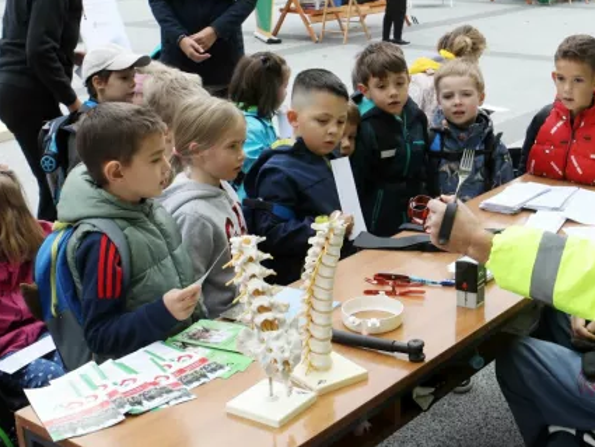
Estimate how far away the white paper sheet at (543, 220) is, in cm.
297.0
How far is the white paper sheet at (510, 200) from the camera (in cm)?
329.4
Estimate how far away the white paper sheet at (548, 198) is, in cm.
323.8
